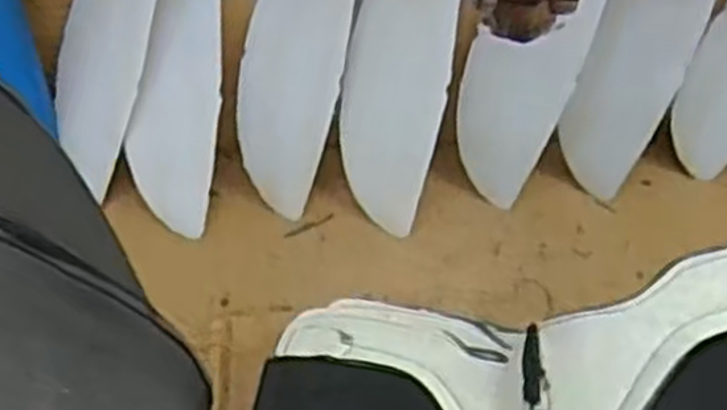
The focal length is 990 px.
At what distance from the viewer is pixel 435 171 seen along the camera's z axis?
66.6cm

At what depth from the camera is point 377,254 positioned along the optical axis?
633mm

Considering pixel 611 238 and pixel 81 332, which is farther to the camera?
pixel 611 238

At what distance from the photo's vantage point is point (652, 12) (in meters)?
0.609

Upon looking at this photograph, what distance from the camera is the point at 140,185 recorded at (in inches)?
25.62

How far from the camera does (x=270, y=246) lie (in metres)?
0.645

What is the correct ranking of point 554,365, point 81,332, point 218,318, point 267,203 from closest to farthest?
1. point 81,332
2. point 554,365
3. point 218,318
4. point 267,203

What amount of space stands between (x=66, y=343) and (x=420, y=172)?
0.373 metres

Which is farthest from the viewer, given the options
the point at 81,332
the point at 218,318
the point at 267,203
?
the point at 267,203

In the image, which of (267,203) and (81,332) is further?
(267,203)

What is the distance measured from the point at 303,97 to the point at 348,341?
0.663 feet

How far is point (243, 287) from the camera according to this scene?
2.037ft

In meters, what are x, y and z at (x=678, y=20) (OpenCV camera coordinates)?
(0.189, -0.111, 0.606)

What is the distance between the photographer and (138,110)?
638 mm

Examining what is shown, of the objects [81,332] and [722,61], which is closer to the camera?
[81,332]

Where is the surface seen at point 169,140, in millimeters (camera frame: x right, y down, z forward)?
(-127, -42, 639)

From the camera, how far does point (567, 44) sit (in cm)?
61.9

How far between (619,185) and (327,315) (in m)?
0.246

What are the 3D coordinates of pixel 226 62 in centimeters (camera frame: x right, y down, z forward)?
(-9.0, -9.4, 64.3)

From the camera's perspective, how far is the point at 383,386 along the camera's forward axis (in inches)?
18.43

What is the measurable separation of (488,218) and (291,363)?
0.687ft

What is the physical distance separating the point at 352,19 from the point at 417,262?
0.160m

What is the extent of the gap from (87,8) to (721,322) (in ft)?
1.418
